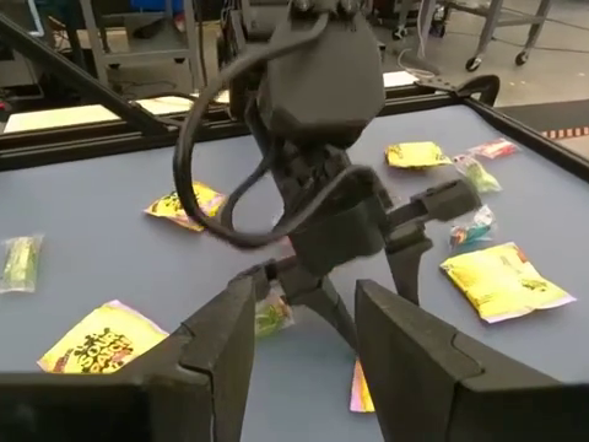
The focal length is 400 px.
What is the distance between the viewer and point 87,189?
453 millimetres

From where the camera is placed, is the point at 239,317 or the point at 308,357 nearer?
the point at 239,317

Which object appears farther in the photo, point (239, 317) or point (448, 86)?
point (448, 86)

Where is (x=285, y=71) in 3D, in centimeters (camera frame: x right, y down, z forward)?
(-0.5, -7.4, 19.7)

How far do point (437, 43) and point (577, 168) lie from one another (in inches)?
157.84

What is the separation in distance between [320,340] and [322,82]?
0.646 feet

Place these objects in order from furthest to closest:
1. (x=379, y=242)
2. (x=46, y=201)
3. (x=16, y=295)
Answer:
(x=46, y=201), (x=16, y=295), (x=379, y=242)

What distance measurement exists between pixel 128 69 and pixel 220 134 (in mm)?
2927

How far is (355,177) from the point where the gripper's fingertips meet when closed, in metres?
0.142

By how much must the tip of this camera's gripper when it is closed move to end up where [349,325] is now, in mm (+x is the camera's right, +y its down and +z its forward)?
(36, 58, 185)

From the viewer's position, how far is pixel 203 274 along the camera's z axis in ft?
1.179

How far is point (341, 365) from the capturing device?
0.974 feet

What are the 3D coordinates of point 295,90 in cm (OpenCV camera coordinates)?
(0.0, -6.5, 19.8)

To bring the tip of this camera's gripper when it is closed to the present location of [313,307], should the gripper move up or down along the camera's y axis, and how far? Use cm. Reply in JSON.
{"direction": "down", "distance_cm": 4.2}

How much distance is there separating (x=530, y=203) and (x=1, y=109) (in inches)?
104.42

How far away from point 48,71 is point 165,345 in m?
0.506

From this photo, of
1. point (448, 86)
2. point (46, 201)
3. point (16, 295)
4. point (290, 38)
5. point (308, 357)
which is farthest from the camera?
point (448, 86)

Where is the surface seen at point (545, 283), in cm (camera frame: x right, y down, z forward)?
(22.2, 5.5, 36.4)

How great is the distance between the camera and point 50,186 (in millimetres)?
455

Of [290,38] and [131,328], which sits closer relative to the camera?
[290,38]

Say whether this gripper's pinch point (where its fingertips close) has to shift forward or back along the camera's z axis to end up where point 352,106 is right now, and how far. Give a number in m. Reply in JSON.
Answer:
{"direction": "forward", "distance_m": 0.093}

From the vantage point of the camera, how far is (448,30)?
14.224ft

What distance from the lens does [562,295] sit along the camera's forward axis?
1.152ft

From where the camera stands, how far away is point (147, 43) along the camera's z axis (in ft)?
8.503

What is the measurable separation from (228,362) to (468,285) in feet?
1.096

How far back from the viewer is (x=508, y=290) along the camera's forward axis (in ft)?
1.163

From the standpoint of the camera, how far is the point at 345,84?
0.202m
